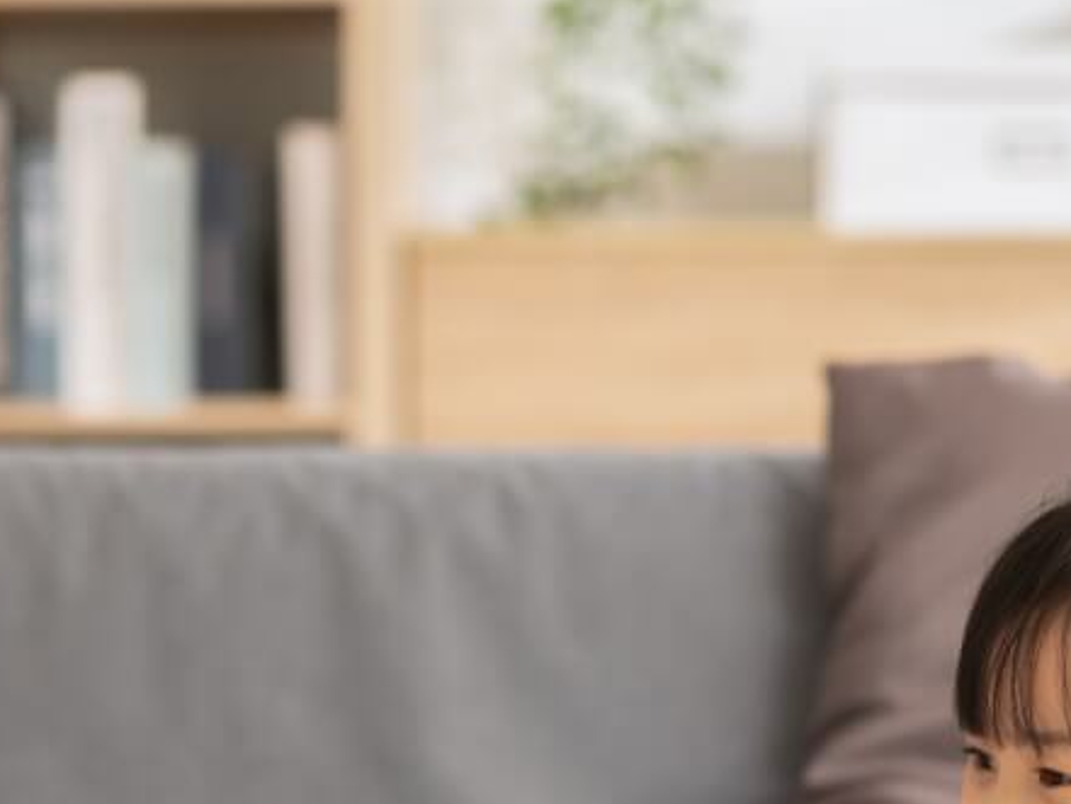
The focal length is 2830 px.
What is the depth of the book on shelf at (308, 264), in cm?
347.5
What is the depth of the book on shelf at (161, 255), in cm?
348.4
